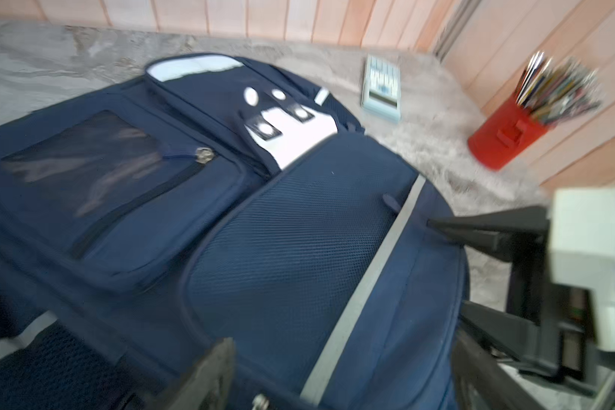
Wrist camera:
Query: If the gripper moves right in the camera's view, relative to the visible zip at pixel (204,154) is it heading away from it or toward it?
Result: Away from it.
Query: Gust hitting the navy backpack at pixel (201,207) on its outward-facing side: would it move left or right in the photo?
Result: Right.
